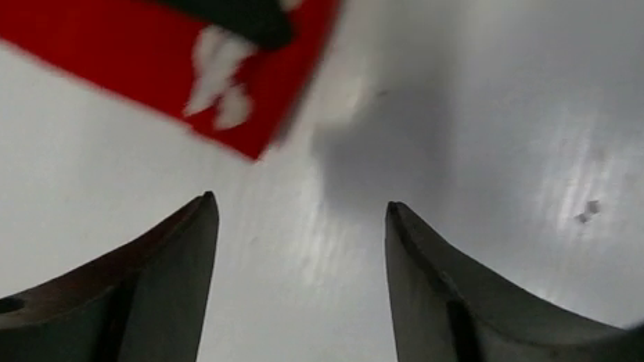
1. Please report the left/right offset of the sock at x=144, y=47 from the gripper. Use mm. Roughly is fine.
Left 64 millimeters.
